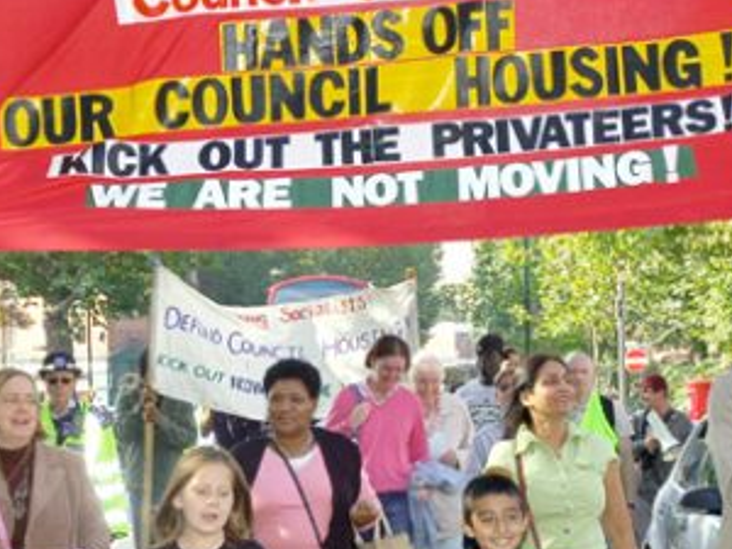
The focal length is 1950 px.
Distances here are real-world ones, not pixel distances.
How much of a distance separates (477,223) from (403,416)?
498cm

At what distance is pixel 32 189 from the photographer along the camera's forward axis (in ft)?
19.6

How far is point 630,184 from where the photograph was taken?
18.6 ft

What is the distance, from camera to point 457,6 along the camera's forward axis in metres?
5.94

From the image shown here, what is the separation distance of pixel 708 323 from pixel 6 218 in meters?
40.4

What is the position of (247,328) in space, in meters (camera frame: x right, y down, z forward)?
(-0.70, 0.32, 11.44)

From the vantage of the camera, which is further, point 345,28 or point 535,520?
point 535,520

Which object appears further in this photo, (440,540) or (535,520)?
(440,540)

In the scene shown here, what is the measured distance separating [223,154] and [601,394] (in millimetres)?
5634

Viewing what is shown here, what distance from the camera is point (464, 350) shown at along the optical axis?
52604mm

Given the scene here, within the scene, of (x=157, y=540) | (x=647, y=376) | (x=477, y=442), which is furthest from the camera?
(x=647, y=376)

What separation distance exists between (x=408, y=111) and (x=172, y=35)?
2.54 ft

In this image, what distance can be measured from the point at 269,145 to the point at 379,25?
1.63ft

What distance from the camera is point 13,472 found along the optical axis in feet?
21.2

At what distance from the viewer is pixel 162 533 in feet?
18.1

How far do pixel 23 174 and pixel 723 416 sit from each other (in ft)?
7.32

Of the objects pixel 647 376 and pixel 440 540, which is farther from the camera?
pixel 647 376

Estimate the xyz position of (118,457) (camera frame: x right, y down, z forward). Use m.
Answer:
(-1.57, 1.16, 12.25)

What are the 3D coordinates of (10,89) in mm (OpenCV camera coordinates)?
(-1107, -578, 6063)

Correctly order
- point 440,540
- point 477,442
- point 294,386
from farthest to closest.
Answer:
point 440,540, point 477,442, point 294,386

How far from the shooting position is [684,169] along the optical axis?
5656 mm

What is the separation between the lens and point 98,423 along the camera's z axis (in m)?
12.3

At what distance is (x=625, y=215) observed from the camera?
5.59m
